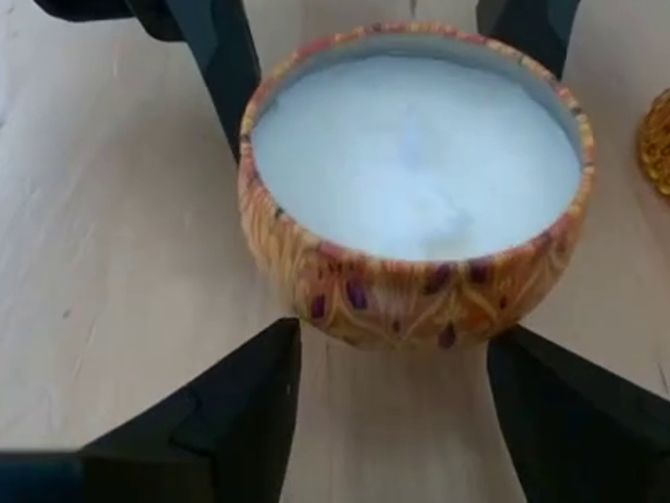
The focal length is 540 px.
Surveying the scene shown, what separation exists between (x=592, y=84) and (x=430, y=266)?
125 millimetres

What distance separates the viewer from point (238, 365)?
0.273 ft

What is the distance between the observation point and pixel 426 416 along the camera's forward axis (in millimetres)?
115

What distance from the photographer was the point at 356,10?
20.4cm

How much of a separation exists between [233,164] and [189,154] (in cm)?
1.4

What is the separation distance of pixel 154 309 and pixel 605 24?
0.593 feet

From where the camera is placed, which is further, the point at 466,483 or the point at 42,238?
the point at 42,238

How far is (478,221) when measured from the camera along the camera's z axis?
9.8cm

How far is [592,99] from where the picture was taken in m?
0.170

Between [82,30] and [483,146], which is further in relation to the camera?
[82,30]

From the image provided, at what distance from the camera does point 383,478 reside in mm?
108

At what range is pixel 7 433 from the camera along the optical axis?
0.386 feet

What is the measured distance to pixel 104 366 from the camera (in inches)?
4.95

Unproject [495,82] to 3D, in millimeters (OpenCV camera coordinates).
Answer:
(33, -35, 111)

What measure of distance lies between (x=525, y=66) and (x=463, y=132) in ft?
0.058

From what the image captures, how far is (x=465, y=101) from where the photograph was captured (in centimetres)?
11.1

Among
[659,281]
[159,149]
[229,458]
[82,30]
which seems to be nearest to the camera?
[229,458]

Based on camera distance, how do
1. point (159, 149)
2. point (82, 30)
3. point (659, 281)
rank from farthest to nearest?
1. point (82, 30)
2. point (159, 149)
3. point (659, 281)

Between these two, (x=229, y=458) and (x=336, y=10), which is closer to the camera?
(x=229, y=458)

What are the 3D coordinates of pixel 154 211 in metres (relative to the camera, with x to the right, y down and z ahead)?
(-0.050, -0.011, 0.152)

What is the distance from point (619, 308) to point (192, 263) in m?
0.105

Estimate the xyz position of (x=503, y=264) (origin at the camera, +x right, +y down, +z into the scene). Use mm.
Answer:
(27, 2, 88)

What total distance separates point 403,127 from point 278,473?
68 mm
